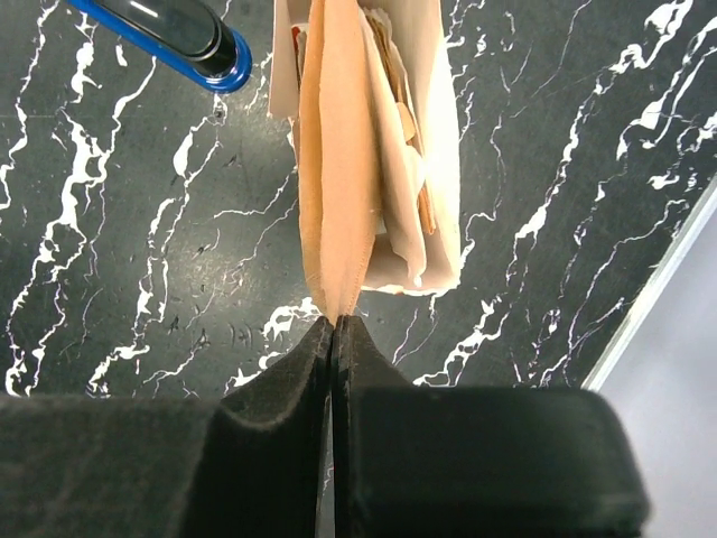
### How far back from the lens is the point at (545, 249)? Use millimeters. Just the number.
322

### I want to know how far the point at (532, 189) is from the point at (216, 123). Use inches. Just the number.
8.5

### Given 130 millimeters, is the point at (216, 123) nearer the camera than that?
No.

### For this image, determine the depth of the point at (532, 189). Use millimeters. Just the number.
310

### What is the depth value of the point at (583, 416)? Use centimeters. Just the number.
3.3

